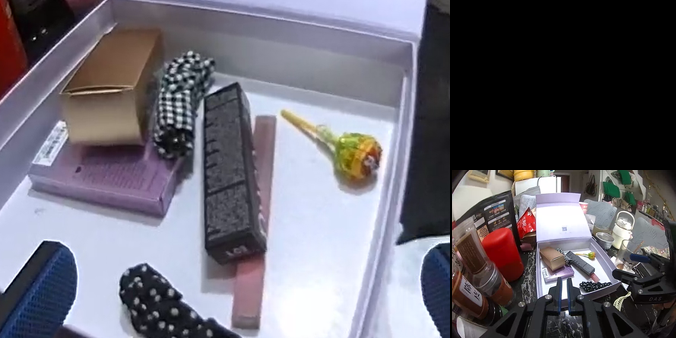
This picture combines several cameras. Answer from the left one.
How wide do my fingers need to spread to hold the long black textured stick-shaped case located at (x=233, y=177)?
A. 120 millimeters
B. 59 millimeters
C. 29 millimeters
C
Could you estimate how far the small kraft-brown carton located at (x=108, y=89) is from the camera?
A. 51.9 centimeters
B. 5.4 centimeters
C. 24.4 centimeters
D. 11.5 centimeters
C
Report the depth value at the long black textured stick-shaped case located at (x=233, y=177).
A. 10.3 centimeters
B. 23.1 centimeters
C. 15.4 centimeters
B
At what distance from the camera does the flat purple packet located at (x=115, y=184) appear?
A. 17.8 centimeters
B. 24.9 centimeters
B
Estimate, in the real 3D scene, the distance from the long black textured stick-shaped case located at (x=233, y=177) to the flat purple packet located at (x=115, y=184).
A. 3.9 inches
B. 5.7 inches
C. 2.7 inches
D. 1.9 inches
C
